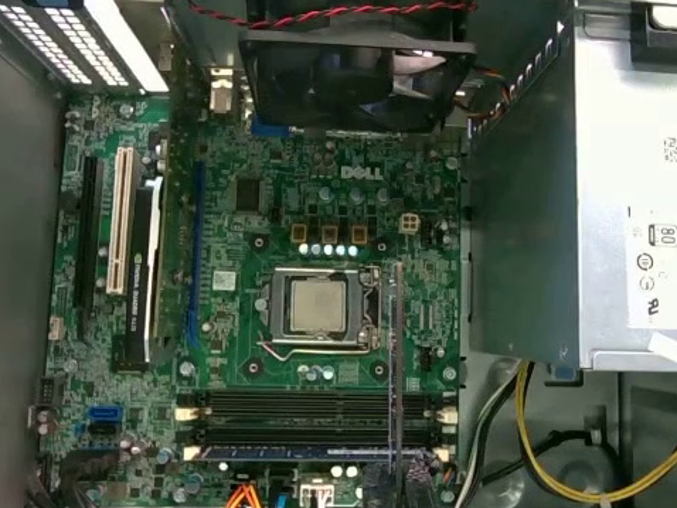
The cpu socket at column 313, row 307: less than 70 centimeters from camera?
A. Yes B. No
A. Yes
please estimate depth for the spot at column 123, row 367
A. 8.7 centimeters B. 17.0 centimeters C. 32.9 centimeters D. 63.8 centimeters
C. 32.9 centimeters
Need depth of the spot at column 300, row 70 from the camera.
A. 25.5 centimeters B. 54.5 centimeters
A. 25.5 centimeters
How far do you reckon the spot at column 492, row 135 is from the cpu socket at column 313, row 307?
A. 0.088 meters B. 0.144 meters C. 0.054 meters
B. 0.144 meters
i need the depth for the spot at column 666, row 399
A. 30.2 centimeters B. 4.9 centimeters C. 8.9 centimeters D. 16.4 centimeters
A. 30.2 centimeters
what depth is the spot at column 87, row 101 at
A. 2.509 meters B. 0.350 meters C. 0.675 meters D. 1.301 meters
B. 0.350 meters
